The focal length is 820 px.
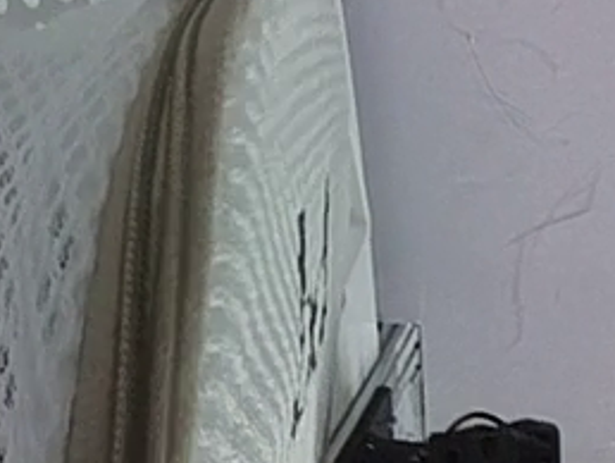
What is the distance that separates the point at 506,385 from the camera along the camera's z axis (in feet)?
2.85

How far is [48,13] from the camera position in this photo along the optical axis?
0.26 m

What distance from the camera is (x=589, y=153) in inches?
29.56

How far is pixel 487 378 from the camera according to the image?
87.5 centimetres

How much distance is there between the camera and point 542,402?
86.2cm

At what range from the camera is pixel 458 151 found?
2.608 ft

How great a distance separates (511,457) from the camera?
0.26 metres
